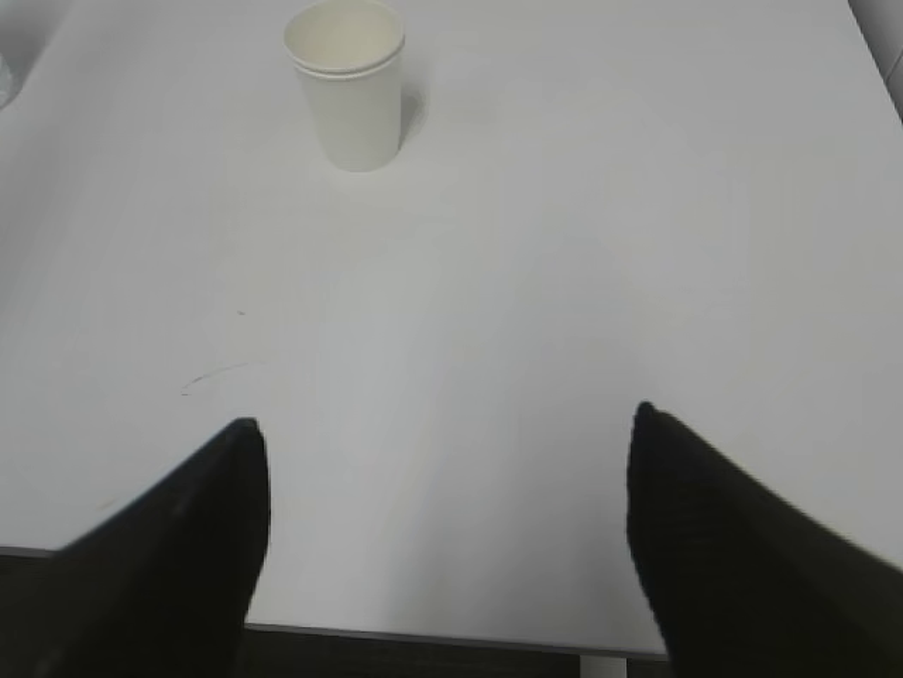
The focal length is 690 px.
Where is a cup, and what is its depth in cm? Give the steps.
Location: (346, 85)
Edges: (301, 86), (401, 86)
Apparent size = 401 - 301 = 100 px
Physical size ≈ 6.4 cm
Distance = focal length * physical size / apparent size = 690 * 6.4 / 100 = 44.2 cm
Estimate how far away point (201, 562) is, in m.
0.09
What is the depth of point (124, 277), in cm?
41.8
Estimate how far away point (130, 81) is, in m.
0.52
